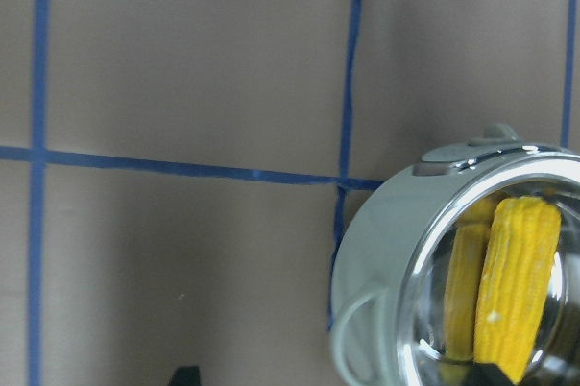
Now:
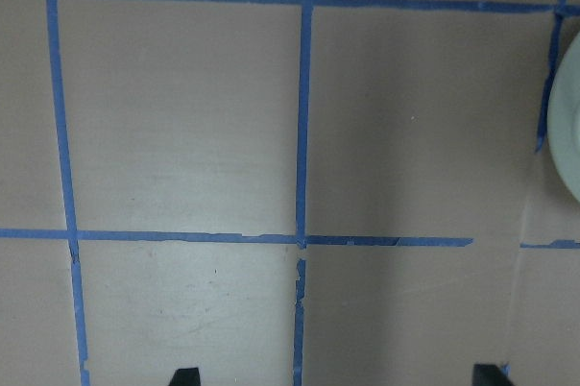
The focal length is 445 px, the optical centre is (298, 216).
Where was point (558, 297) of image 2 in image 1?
out of view
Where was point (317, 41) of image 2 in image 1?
[56, 210]
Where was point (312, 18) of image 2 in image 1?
[49, 183]
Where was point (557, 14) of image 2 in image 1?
[339, 187]
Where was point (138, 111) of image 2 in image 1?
out of view
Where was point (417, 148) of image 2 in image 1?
[190, 333]
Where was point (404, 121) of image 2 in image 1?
[173, 302]
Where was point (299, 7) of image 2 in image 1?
[31, 169]
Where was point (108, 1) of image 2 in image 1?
out of view
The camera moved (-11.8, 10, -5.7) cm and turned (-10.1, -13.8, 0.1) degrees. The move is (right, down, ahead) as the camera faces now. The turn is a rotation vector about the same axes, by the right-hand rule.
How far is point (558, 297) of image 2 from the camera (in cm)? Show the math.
In image 1: out of view, so can't triangulate
Estimated depth ~ 49.7 cm
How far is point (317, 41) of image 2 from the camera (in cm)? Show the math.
In image 1: (56, 210)
Lens distortion: small
With the camera's turn undone = (56, 210) rotated by (10.1, 13.8, -0.1) degrees = (178, 135)
Parallax in x = 178 - 317 = -139 px
Pixels from centre = 178 - 298 = -120 px
Depth = (focal length * move right - pixels from centre * move ahead) / parallax = (445 * (-11.8) - (-120) * (-5.7)) / (-139) = (-5251 - 684) / (-139) = -5935 / (-139) = 42.7 cm
